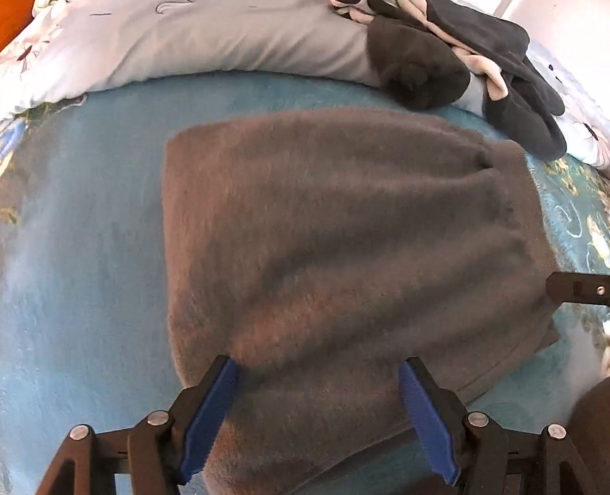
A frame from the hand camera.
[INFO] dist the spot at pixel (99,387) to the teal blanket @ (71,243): 11.4 centimetres
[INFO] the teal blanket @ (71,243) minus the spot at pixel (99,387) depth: 3.8 centimetres
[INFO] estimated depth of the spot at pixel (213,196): 13.0 centimetres
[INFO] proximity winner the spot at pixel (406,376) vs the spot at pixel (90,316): the spot at pixel (406,376)
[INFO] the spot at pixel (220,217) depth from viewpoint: 12.5 centimetres
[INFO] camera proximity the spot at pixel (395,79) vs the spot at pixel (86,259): the spot at pixel (86,259)
